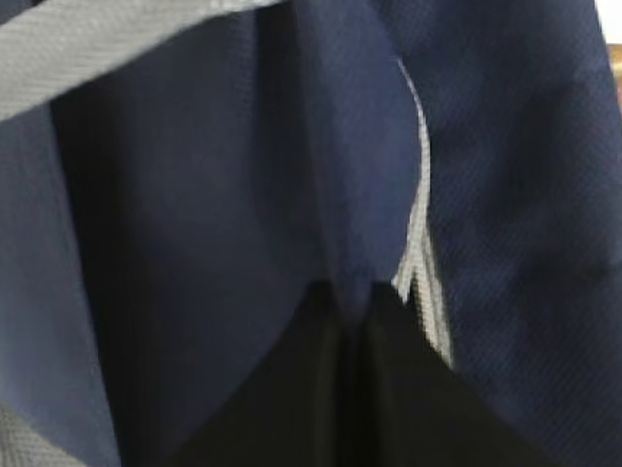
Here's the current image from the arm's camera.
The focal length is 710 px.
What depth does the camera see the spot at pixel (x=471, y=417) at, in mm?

Approx. 81mm.

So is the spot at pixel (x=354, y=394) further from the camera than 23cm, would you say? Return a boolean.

False

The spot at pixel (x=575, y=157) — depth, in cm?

Approx. 13cm.

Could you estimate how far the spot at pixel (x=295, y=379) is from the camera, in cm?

Approx. 9cm.

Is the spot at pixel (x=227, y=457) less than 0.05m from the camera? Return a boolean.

False

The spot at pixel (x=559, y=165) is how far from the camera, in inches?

Approx. 5in.

